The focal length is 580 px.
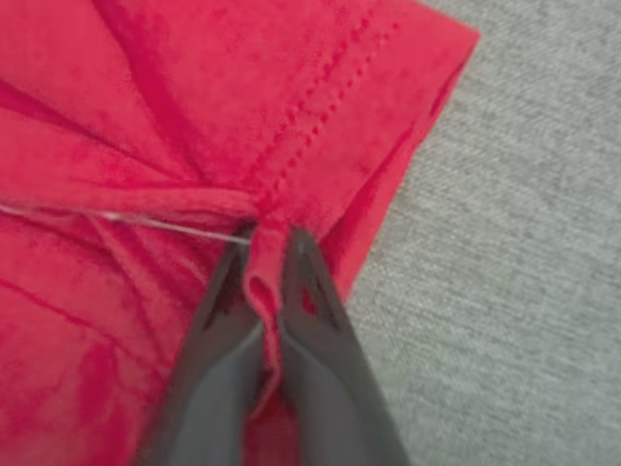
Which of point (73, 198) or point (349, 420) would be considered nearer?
point (349, 420)

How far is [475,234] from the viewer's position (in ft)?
0.362

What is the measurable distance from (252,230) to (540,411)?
6.4 cm

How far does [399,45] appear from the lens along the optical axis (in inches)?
3.85

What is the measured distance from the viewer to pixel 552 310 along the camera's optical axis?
4.45 inches

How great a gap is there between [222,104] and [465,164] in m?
0.046

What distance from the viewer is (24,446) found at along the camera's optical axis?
0.340ft

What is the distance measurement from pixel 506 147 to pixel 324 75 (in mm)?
38

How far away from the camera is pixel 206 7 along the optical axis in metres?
0.094

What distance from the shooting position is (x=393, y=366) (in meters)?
0.111

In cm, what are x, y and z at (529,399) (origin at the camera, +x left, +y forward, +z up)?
(-4.0, 11.4, -3.1)

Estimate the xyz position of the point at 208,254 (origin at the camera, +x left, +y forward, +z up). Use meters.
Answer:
(0.018, 0.100, -0.004)

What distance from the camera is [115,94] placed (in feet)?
0.313

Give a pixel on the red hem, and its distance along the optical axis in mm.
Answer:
(320, 108), 97 mm

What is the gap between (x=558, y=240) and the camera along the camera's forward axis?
0.367 feet

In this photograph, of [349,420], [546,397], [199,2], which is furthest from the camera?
[546,397]

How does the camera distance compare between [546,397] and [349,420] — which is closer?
[349,420]

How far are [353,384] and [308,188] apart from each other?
3.7 centimetres
